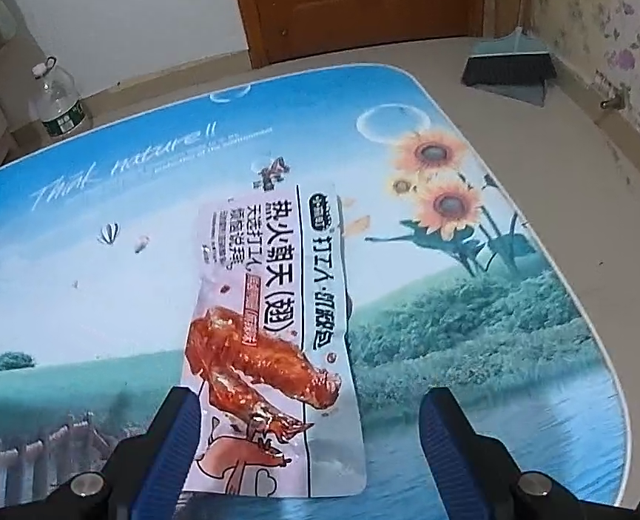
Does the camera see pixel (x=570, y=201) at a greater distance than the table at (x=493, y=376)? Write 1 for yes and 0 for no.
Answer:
1
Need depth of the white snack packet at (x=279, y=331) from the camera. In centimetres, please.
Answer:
18.6 centimetres
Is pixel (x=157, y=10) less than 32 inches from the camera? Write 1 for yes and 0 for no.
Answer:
0
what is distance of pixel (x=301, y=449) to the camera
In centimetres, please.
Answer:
15.2 centimetres
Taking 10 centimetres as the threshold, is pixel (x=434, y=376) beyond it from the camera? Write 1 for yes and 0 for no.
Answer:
1
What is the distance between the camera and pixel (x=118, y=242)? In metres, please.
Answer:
0.248 metres
